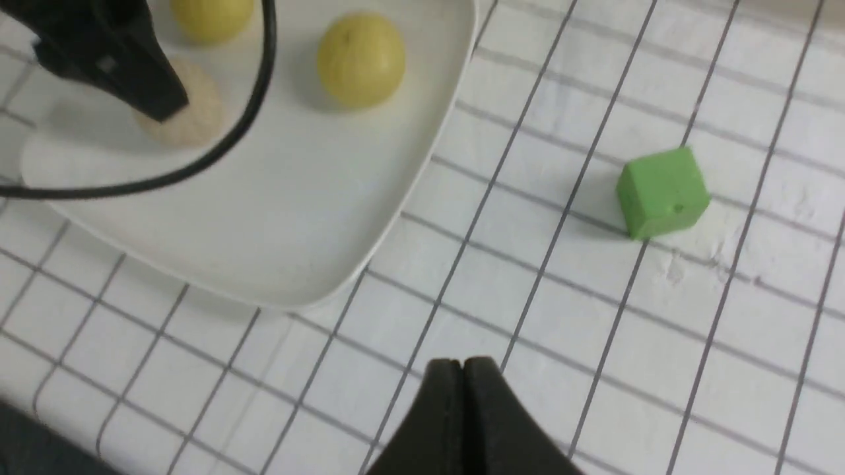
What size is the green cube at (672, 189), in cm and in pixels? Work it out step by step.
True size ~ 4.5 cm
Opposite edges: (621, 203), (704, 182)
Size in the image = sqrt((704 - 621)**2 + (203 - 182)**2) = 86 px
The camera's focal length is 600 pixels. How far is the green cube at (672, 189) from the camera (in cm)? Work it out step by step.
Depth = focal length * true size / size in the image = 600 * 4.5 / 86 = 31.4 cm
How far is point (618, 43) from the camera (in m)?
0.394
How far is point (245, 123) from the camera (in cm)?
39.2
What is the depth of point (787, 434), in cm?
31.1
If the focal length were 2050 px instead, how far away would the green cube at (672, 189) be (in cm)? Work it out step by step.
Depth = focal length * true size / size in the image = 2050 * 4.5 / 86 = 107.3 cm
